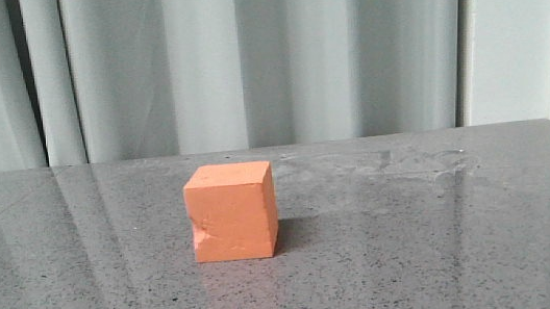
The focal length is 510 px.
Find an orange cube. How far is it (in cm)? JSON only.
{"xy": [229, 198], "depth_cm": 37.5}
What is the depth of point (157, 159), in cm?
71.9
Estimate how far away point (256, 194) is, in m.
0.37
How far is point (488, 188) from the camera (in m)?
0.49
